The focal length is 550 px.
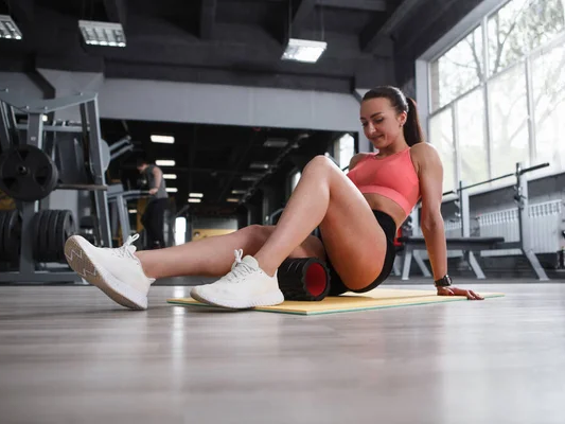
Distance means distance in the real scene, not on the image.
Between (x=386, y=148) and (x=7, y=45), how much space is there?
6.72 meters

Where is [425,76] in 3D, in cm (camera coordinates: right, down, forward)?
(195, -184, 749)

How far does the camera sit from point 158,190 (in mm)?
5956

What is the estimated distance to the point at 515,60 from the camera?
5.49 meters

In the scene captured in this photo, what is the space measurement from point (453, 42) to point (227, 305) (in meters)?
6.42

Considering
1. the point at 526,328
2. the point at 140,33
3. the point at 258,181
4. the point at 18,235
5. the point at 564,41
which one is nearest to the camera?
the point at 526,328

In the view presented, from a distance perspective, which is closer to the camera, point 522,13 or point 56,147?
point 56,147

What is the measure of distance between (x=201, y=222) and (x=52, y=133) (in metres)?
18.8

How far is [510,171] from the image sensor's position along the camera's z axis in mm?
5559

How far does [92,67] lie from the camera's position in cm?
707

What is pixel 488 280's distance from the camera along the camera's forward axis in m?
4.55

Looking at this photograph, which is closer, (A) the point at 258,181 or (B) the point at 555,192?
(B) the point at 555,192

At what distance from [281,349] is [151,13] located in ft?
23.2

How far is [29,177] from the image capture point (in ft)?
11.9

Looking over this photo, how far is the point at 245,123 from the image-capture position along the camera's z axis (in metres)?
7.59

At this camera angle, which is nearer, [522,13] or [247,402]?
[247,402]

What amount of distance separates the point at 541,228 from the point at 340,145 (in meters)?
4.94

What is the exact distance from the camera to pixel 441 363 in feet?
2.24

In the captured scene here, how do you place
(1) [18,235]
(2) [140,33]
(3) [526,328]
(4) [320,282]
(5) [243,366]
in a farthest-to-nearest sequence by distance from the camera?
(2) [140,33]
(1) [18,235]
(4) [320,282]
(3) [526,328]
(5) [243,366]

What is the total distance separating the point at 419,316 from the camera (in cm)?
134

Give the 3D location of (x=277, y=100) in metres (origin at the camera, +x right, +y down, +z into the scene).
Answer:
(-0.07, -1.57, 7.69)

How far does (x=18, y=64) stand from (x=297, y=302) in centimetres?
681

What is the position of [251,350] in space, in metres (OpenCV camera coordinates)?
(-0.04, 0.20, 0.79)
